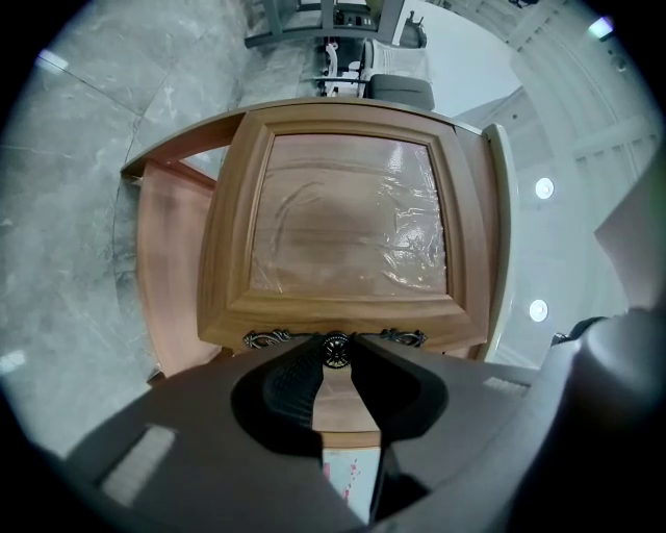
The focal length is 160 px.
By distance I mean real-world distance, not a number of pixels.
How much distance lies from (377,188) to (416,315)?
0.396 ft

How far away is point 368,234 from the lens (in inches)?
5.31

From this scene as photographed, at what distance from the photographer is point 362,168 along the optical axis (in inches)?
5.50

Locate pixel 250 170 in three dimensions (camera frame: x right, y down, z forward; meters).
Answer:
(-0.088, -0.096, 0.134)

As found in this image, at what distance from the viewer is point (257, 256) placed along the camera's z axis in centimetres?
13.3

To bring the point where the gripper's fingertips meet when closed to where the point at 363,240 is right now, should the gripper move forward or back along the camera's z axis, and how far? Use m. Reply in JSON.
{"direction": "forward", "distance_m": 0.024}

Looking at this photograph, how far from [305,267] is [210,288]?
0.094m

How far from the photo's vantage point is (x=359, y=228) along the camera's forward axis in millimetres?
135

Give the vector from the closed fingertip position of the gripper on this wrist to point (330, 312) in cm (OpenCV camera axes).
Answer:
(-1.3, -1.4, 1.4)

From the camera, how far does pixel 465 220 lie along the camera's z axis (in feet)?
0.434

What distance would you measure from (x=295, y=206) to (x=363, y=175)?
0.238ft

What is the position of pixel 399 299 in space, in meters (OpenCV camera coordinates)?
(0.054, 0.030, 0.127)

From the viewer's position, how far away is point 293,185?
0.138m

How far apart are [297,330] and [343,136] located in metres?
0.196

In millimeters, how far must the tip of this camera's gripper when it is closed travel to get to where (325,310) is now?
27

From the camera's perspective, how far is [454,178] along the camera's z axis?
0.447ft

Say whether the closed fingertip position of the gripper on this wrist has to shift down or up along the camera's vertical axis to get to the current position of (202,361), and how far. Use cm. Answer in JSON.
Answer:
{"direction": "down", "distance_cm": 24.7}

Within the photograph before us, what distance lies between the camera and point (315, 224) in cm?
13.6

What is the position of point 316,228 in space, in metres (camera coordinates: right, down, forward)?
(-0.017, -0.031, 0.135)

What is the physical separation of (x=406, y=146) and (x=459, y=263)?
0.454ft

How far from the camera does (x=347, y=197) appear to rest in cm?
13.7
